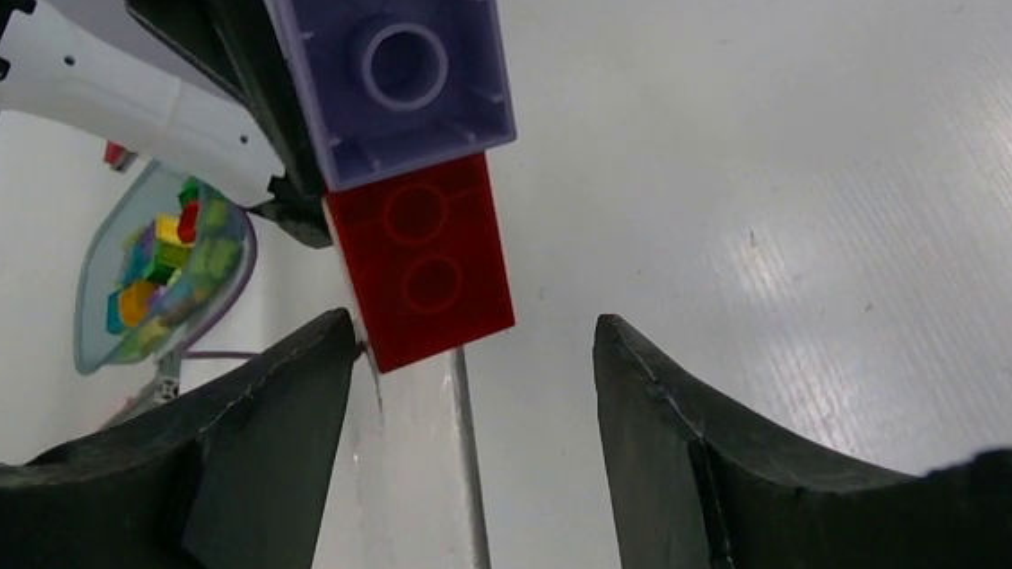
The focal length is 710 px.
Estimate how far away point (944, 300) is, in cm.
32.0
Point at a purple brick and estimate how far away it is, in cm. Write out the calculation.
Location: (393, 43)
Endpoints: (296, 86), (500, 44)
Size in pixels = √((500 − 296)² + (86 − 44)²) = 208 px
Actual size ≈ 3.1 cm
Depth = focal length × actual size ÷ size in pixels = 710 × 3.1 ÷ 208 = 10.6 cm
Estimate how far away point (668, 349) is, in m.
0.417
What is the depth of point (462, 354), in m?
0.549
